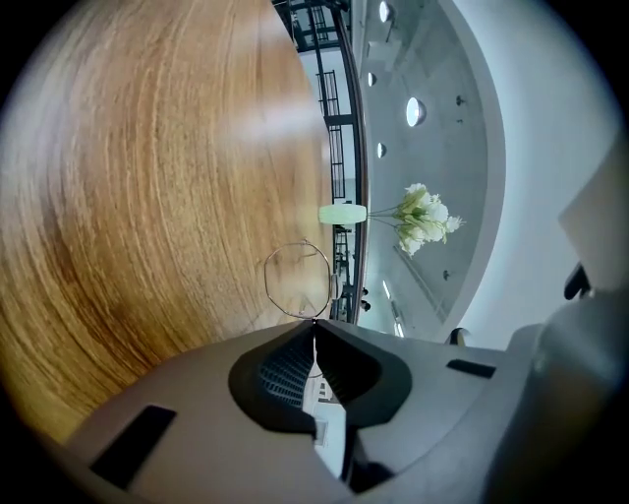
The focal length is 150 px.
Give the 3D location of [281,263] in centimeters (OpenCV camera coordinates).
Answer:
(-3.5, 1.6, 16.4)

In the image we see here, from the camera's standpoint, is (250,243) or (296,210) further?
(296,210)

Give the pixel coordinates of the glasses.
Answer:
(295,281)

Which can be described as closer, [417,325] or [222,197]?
[222,197]

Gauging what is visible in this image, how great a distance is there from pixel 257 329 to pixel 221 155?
131 millimetres

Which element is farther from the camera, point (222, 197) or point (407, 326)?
point (407, 326)

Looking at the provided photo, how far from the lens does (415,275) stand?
429.7 cm

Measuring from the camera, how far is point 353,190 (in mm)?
6553

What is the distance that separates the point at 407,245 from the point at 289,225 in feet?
0.94

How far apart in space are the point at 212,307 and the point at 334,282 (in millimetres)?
786

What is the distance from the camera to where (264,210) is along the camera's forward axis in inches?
4.96

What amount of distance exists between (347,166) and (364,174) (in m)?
6.36

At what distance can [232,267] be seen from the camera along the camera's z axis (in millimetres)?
88

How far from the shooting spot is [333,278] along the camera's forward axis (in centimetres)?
82.8

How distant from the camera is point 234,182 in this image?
8.5 centimetres

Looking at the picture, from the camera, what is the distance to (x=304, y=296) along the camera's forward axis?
0.26 m

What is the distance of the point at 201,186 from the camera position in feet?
0.20

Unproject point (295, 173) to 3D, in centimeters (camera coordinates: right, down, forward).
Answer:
(-2.6, -10.8, 20.1)
